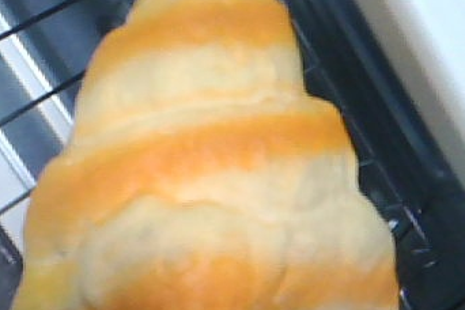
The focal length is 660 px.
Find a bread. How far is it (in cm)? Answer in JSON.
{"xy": [200, 210], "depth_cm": 10.9}
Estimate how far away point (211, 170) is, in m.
0.113
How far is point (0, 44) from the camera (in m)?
0.257
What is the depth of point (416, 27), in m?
0.141
